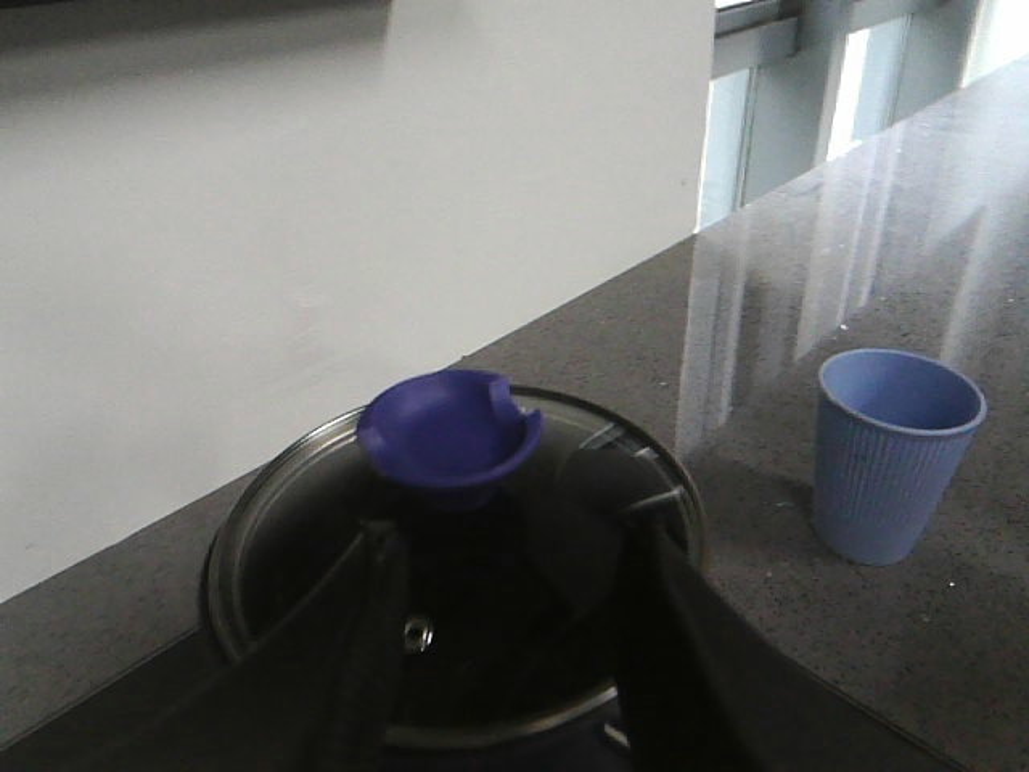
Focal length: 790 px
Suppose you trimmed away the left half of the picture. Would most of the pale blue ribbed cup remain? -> yes
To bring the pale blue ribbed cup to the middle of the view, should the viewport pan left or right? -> right
